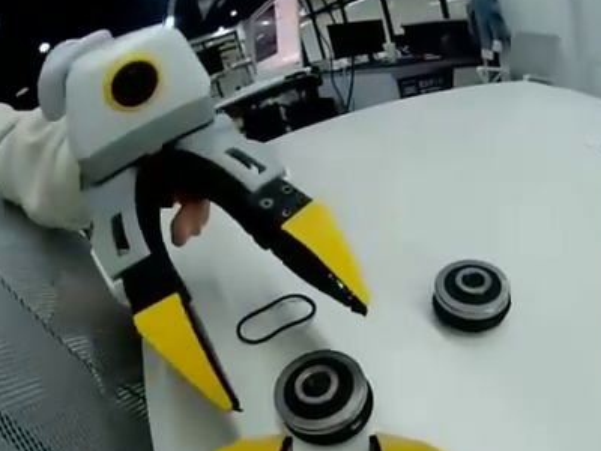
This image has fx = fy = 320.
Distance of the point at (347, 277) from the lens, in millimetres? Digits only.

119

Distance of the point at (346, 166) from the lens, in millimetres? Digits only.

382

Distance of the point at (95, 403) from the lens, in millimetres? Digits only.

162

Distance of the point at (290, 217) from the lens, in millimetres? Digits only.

130

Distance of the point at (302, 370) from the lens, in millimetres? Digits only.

131

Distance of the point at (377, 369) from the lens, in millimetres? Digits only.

140

